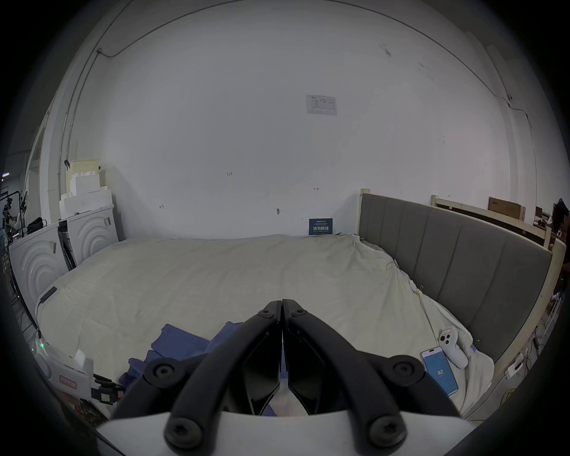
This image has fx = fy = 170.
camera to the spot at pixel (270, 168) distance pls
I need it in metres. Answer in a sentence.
The spot at pixel (270, 168) has a depth from the camera of 1.127 metres.

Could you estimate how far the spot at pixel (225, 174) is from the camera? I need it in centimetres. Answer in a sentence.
Relative to the camera, the spot at pixel (225, 174) sits at a depth of 112.7 centimetres.

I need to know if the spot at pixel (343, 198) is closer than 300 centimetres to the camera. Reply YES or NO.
YES

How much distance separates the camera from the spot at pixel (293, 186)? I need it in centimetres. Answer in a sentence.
The z-distance from the camera to the spot at pixel (293, 186) is 116.4 centimetres.

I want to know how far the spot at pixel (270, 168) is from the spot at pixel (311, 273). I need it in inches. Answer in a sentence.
The actual distance between the spot at pixel (270, 168) and the spot at pixel (311, 273) is close to 30.9 inches.

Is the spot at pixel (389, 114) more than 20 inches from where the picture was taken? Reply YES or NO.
YES

